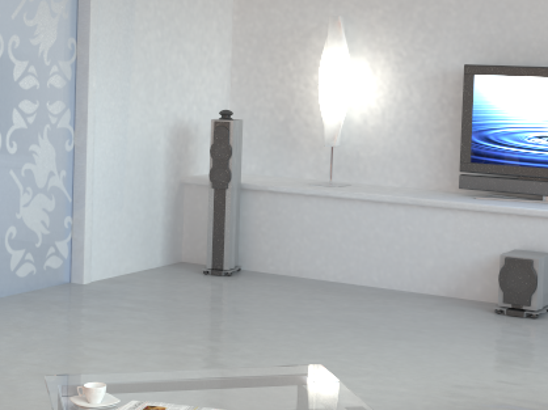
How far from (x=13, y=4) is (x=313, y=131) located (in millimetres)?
2666

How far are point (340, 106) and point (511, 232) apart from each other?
1.63 meters

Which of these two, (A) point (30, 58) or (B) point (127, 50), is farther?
(B) point (127, 50)

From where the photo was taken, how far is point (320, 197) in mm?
8259

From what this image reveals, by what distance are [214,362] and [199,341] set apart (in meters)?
0.45

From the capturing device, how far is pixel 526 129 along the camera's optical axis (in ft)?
25.7

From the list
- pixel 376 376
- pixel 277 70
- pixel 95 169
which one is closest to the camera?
pixel 376 376

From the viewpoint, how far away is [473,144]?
8018 mm

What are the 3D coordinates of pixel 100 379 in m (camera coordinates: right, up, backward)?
(-0.65, -0.65, -4.45)

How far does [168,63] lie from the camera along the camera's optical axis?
27.9 feet

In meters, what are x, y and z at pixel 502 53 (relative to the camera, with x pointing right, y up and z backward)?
(1.62, 1.07, -8.11)

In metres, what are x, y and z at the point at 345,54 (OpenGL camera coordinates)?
(0.52, 1.09, -8.37)

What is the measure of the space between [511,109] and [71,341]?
11.2ft

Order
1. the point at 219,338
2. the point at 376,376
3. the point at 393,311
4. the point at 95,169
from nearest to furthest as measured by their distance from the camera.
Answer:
the point at 376,376
the point at 219,338
the point at 393,311
the point at 95,169

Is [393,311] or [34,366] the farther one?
[393,311]

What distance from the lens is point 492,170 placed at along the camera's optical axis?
7.96m

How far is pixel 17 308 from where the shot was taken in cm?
706

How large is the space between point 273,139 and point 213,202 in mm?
1022

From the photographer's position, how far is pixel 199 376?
4.53 metres

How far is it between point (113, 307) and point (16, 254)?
2.52 feet

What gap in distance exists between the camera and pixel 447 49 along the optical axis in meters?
8.31

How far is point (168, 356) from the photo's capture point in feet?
19.7

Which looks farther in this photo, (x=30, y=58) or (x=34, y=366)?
(x=30, y=58)
